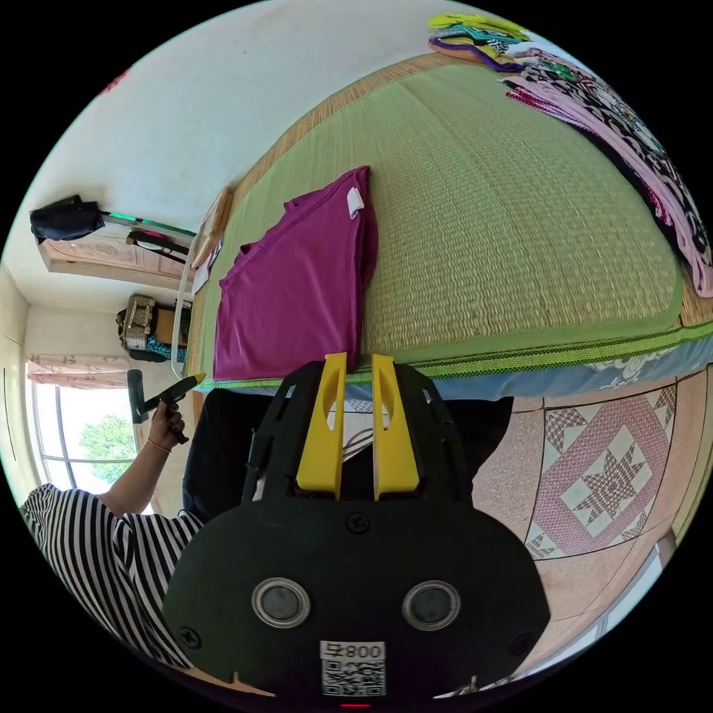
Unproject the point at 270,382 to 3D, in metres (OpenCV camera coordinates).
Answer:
(-0.144, 0.030, 0.321)

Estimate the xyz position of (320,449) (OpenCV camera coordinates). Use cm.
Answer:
(-1.4, 3.0, 6.9)

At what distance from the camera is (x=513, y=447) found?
537 mm

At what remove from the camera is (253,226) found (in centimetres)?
47.5

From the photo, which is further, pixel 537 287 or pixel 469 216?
pixel 469 216

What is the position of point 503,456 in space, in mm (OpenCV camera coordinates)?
(482, 306, 553)

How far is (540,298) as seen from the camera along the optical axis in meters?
0.119

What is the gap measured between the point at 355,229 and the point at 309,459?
241 millimetres

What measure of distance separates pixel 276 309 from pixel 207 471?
0.401 metres

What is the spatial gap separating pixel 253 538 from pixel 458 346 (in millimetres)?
175

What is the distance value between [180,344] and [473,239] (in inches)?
105.23

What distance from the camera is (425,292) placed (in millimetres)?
183

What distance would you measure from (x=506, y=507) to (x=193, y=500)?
0.937 meters

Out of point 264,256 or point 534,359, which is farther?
point 264,256

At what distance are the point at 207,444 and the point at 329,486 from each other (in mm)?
521

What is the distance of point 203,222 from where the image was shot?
2.724 feet

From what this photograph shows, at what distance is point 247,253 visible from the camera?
0.433m

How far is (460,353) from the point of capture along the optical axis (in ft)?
0.522

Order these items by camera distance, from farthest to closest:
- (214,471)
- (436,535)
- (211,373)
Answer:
(211,373) > (214,471) > (436,535)

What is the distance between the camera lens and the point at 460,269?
162 mm

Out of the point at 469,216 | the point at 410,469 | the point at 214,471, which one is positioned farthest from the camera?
the point at 214,471

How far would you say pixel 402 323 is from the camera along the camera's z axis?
0.195m

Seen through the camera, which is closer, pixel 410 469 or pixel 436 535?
pixel 436 535
